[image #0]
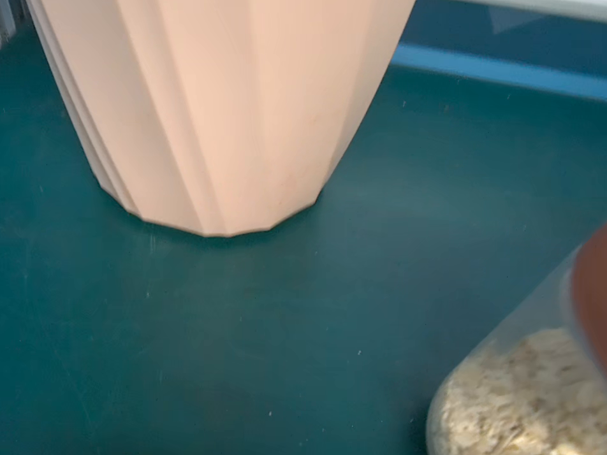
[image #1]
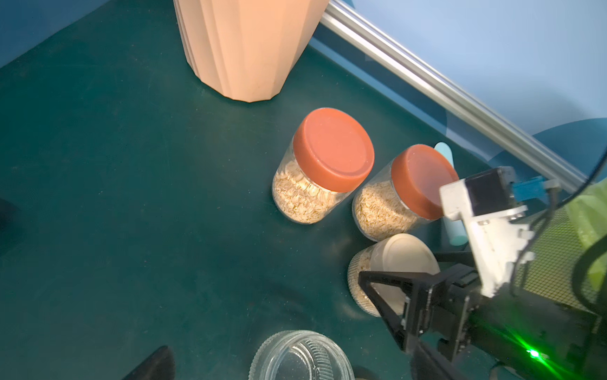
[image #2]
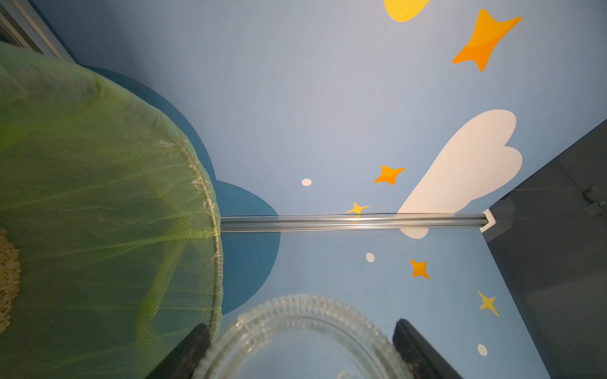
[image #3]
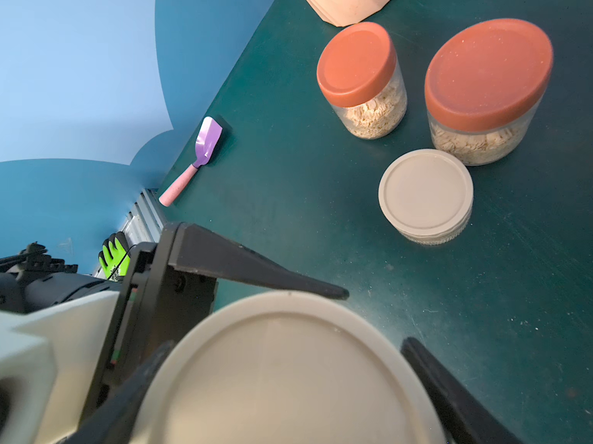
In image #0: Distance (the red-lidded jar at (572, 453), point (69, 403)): 16.6 centimeters
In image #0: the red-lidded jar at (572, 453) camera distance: 11.7 centimeters
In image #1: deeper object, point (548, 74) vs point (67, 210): point (548, 74)
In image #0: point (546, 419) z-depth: 12.5 centimeters
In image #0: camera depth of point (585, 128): 37.8 centimeters
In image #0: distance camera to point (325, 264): 23.3 centimeters
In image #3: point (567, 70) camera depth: 27.1 centimeters
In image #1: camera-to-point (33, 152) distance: 22.3 centimeters
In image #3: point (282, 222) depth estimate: 41.3 centimeters
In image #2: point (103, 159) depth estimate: 16.8 centimeters
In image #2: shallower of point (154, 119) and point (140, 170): point (154, 119)
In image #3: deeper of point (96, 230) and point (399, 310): point (96, 230)
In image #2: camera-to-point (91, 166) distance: 17.2 centimeters
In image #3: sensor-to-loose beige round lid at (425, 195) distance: 25.1 centimeters
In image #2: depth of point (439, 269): 57.8 centimeters
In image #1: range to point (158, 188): 25.2 centimeters
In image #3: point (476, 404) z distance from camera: 6.9 centimeters
